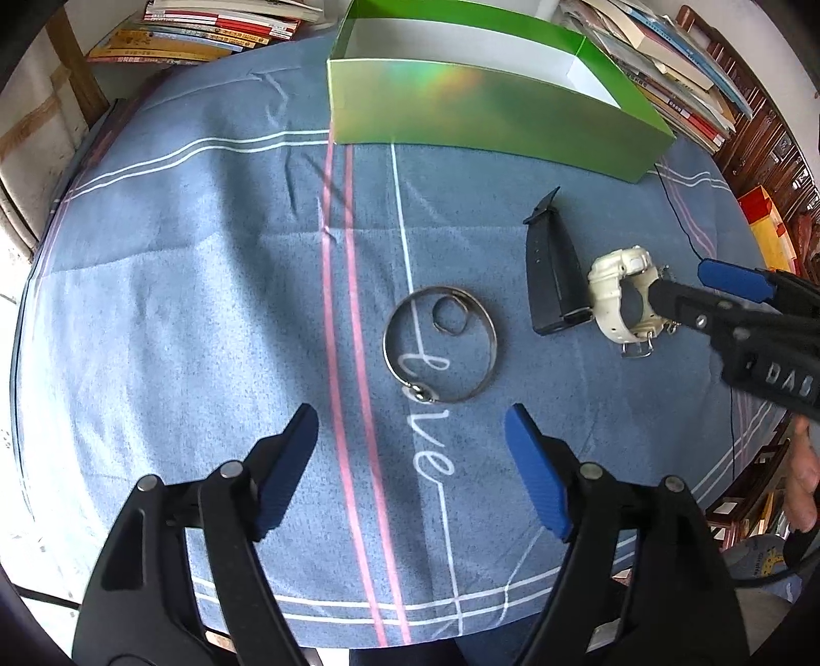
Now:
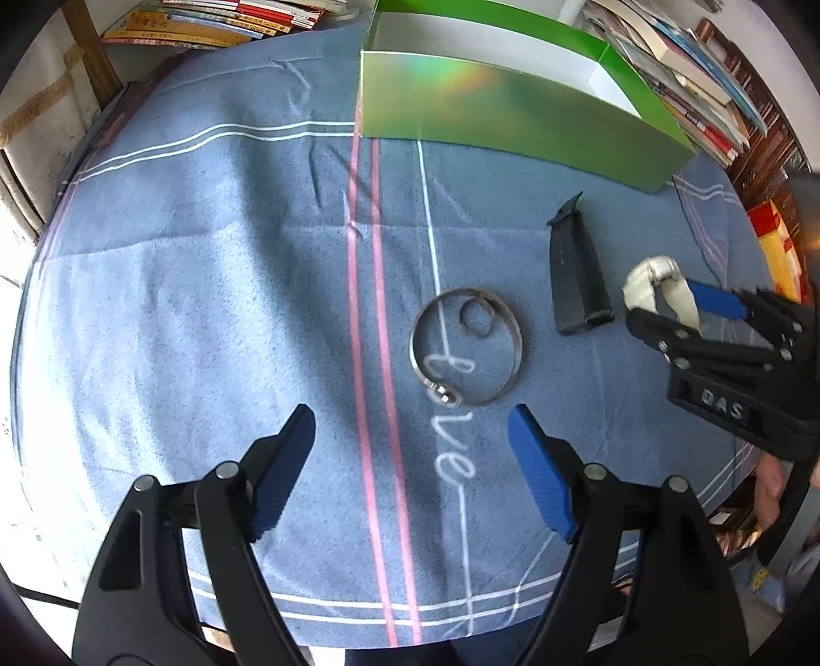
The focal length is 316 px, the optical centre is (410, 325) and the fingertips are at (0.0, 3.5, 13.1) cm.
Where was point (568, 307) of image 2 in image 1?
[545, 305]
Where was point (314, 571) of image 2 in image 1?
[300, 571]
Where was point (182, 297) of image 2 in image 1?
[168, 308]
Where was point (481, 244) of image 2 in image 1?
[454, 243]
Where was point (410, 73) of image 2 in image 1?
[381, 78]
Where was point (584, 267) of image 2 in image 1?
[561, 264]
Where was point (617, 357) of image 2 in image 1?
[598, 353]
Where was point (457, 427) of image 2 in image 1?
[434, 424]
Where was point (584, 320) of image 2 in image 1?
[561, 318]
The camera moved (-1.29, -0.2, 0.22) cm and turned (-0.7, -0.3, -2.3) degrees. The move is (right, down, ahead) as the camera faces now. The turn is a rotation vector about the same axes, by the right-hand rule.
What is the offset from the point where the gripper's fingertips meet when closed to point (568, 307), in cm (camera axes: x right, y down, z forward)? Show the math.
Same point in image 1: (545, 305)
Lens distortion: too large to triangulate
Depth ≈ 15.3 cm
Right of the camera ≈ 8.5 cm
Down from the camera ≈ -1.0 cm
From the fingertips = (right, down, depth) - fingertips = (8.5, -1.0, 15.3) - (0.0, 3.5, 13.1) = (8.5, -4.5, 2.2) cm
Between the fingers? no
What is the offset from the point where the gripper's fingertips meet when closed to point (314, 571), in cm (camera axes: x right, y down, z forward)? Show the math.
Same point in image 1: (300, 571)
Lens distortion: too large to triangulate
Depth ≈ 12.0 cm
Right of the camera ≈ -4.9 cm
Down from the camera ≈ 12.7 cm
From the fingertips = (right, down, depth) - fingertips = (-4.9, 12.7, 12.0) - (0.0, 3.5, 13.1) = (-4.9, 9.2, -1.1) cm
Between the fingers? no
